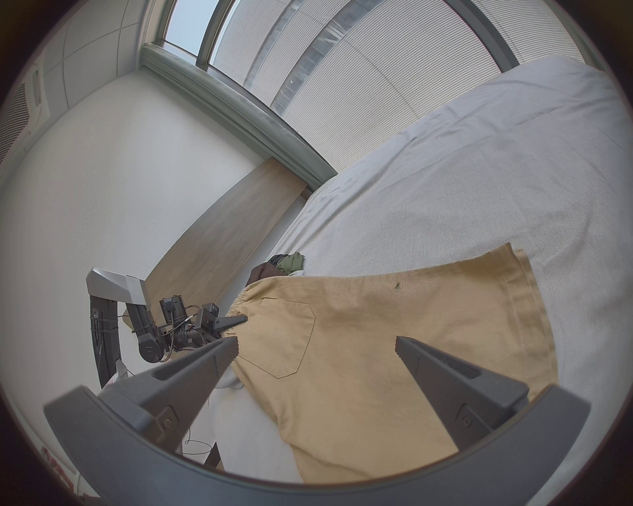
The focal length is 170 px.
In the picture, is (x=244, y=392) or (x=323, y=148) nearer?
(x=244, y=392)

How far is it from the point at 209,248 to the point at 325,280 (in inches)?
34.39

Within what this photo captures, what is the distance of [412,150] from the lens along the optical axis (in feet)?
1.513

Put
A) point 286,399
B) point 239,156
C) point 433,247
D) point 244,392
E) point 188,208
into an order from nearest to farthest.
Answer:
point 286,399, point 433,247, point 244,392, point 188,208, point 239,156

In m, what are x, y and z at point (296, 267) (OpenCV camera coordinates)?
(-0.060, 0.040, 0.518)

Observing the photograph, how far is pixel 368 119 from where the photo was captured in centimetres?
89.1

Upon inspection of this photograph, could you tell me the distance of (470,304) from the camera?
12.0cm

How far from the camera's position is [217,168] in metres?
1.067

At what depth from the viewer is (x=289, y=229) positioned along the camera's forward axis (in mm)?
1094

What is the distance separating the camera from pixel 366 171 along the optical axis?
2.286ft

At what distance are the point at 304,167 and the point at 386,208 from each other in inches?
42.41

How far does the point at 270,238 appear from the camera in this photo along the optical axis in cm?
112.5

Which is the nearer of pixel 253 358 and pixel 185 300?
pixel 253 358

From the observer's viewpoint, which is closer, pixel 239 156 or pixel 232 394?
pixel 232 394

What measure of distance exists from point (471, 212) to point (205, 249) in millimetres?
1085

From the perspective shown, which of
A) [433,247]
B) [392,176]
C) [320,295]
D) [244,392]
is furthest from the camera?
[392,176]

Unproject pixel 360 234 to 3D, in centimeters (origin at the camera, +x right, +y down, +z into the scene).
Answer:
(10.3, -4.5, 38.8)

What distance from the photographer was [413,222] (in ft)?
0.892

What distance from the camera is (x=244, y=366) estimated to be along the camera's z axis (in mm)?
224

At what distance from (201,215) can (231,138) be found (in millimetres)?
796

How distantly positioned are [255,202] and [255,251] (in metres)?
0.343

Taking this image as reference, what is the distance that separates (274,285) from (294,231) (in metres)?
0.646

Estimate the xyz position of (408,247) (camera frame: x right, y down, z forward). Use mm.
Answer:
(144, -10, 247)
